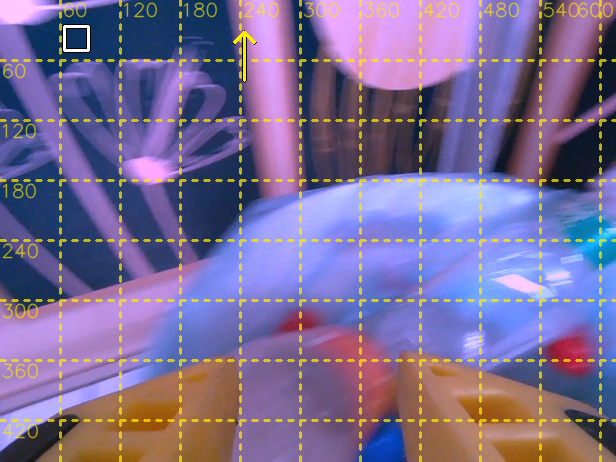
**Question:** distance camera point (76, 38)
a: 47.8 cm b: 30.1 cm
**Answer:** b: 30.1 cm

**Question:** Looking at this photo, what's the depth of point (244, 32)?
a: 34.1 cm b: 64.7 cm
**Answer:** a: 34.1 cm

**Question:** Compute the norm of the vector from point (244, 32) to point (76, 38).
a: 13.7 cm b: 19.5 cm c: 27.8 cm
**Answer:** a: 13.7 cm

